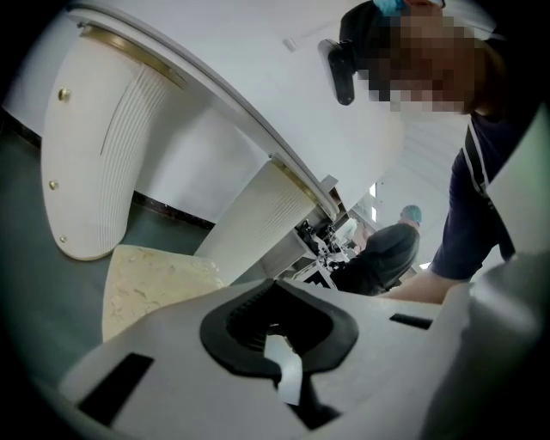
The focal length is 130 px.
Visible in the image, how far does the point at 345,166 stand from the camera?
1.16 metres

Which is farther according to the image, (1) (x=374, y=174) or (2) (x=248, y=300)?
(1) (x=374, y=174)

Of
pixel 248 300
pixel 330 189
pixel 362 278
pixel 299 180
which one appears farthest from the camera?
pixel 330 189

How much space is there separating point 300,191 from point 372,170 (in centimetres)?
165.0

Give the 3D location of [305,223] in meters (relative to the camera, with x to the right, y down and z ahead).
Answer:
(0.342, 0.048, 1.415)

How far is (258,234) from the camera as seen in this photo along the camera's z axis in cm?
51.4

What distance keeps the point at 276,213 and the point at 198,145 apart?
576mm

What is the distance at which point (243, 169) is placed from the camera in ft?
2.62

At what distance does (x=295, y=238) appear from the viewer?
1127 millimetres

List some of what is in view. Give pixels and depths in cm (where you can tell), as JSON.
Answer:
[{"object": "seat", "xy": [142, 283]}, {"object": "person", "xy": [388, 250], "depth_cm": 76.9}]

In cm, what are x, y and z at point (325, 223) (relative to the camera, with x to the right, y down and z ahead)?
(62.7, 6.4, 154.6)

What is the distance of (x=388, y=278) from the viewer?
743 mm

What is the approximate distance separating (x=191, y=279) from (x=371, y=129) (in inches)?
67.06

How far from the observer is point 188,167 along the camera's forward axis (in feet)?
2.09

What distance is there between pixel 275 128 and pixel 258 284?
85.6 centimetres

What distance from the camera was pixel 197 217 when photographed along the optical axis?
2.868 feet

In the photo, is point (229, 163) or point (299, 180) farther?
point (229, 163)

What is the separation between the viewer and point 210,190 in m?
0.79
